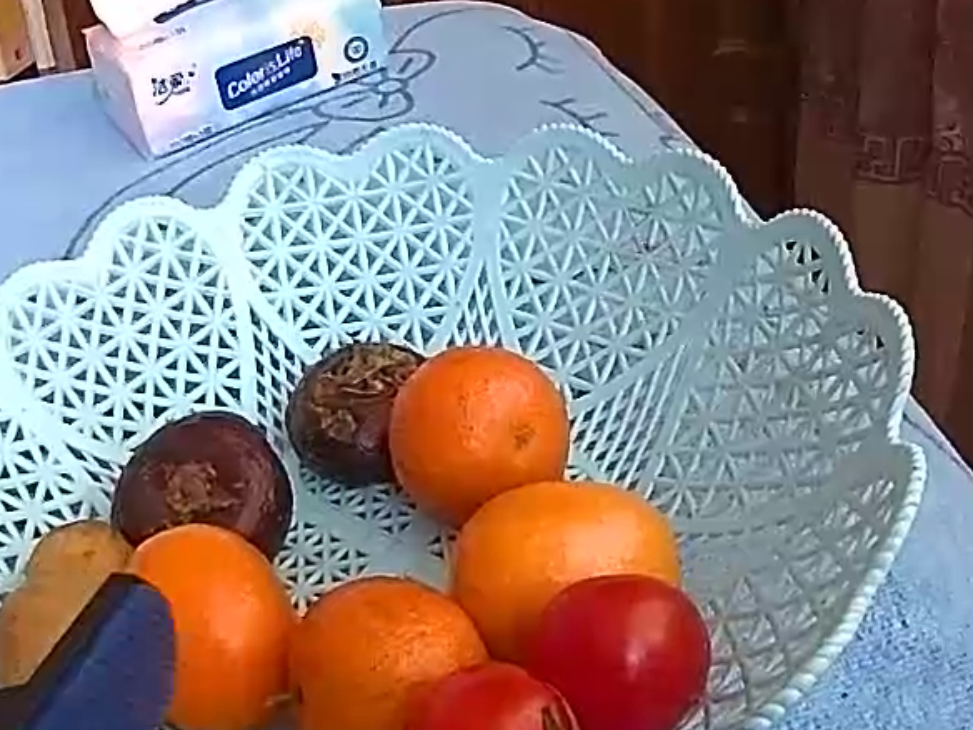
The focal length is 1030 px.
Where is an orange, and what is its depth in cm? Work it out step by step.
Location: (480, 419)
Edge pixels: (393, 463), (557, 388)
Size in the image = √((557 - 393)² + (463 - 388)²) = 180 px
Real size ≈ 3.9 cm
Distance from the camera = focal length · real size / size in the image = 1030 · 3.9 / 180 = 22.3 cm
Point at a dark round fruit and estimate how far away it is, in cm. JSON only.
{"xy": [212, 465], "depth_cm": 21.1}
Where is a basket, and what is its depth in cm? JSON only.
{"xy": [720, 352], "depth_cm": 24.0}
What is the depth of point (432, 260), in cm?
28.3
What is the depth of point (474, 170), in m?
0.282
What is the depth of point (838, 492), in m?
0.185
